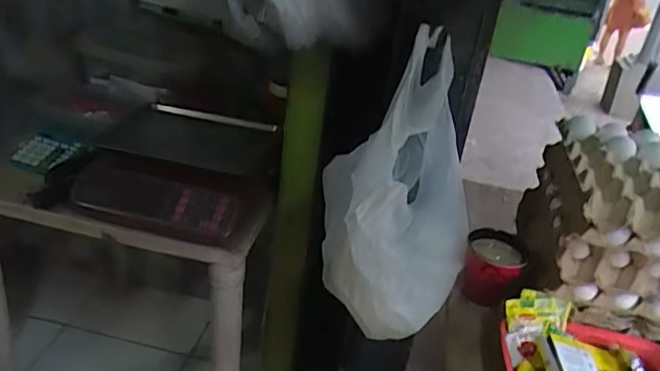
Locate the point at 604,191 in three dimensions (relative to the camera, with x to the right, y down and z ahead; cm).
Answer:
(32.8, 0.7, 68.4)

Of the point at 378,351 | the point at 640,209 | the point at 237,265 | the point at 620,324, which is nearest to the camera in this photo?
the point at 640,209

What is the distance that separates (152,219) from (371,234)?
1.543ft

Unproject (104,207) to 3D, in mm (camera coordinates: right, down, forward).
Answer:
(-403, 39, 1023)

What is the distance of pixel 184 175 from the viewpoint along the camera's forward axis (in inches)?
40.80

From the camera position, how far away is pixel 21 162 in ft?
3.90

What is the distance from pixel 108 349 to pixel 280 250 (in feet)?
2.31

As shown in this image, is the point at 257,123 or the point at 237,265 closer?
the point at 237,265

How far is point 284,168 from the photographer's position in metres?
1.12

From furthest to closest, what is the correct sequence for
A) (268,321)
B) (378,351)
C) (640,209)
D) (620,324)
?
1. (268,321)
2. (378,351)
3. (620,324)
4. (640,209)

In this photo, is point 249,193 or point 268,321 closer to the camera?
point 249,193

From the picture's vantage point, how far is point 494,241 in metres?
0.81

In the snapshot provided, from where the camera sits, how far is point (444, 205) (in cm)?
83.2

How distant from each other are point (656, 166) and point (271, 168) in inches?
24.32

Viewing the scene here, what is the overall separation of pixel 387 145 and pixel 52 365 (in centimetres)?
123.9

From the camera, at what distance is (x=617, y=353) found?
70.8 cm

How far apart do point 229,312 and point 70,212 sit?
34.1cm

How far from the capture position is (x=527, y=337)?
0.71m

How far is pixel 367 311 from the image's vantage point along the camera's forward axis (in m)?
0.82

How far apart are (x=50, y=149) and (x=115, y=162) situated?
0.703 feet

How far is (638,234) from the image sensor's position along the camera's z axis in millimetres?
671

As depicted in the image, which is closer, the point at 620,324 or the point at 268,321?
the point at 620,324

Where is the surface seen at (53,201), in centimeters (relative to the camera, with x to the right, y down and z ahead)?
(-50.4, 3.0, 104.5)
